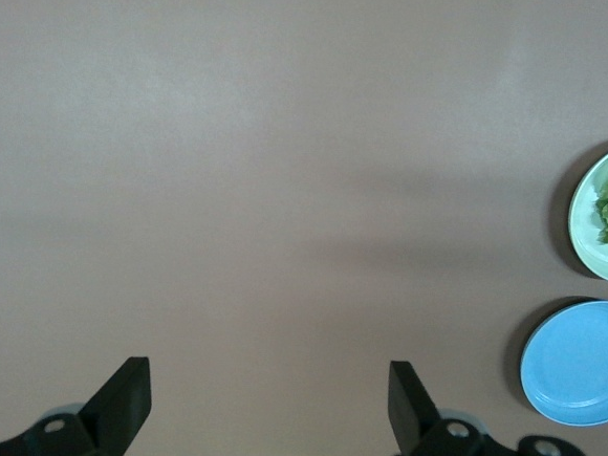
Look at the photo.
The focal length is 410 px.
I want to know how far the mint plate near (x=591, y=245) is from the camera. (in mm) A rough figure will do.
555 millimetres
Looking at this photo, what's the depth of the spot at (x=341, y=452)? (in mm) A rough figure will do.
631 millimetres
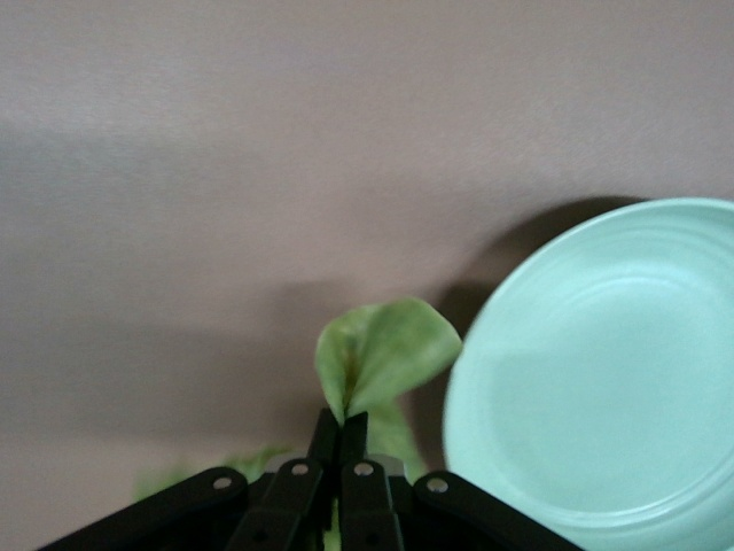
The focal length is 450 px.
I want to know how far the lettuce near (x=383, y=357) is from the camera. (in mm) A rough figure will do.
154 millimetres
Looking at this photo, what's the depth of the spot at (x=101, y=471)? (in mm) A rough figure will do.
223 millimetres
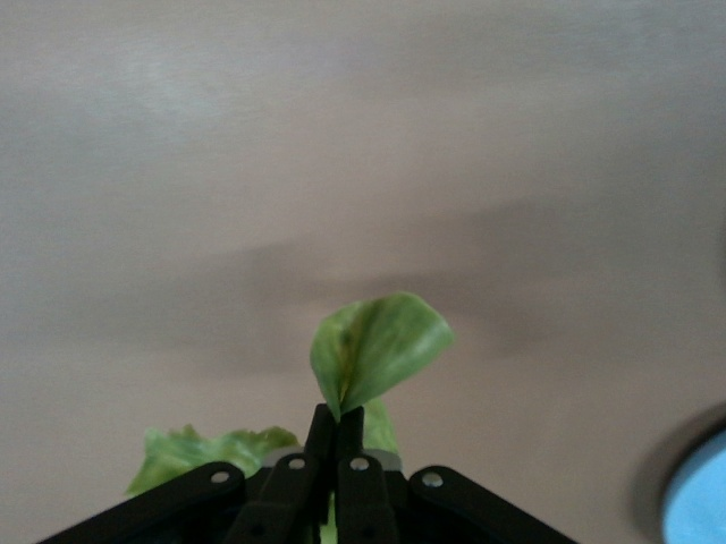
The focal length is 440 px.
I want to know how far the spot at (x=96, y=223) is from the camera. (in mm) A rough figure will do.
258 millimetres
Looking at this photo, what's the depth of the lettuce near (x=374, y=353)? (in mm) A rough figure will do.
154 millimetres
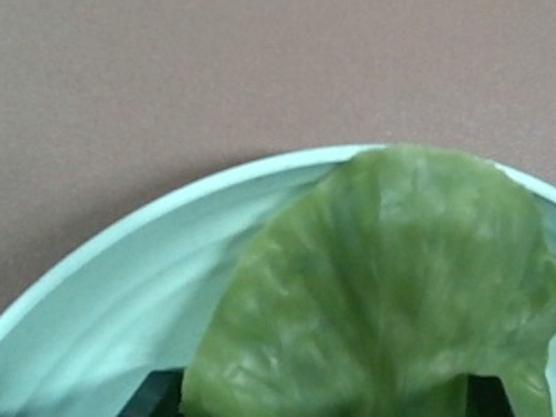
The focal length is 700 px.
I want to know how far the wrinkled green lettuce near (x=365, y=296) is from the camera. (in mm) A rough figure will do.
140 millimetres
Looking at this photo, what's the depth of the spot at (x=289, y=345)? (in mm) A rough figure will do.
143 millimetres
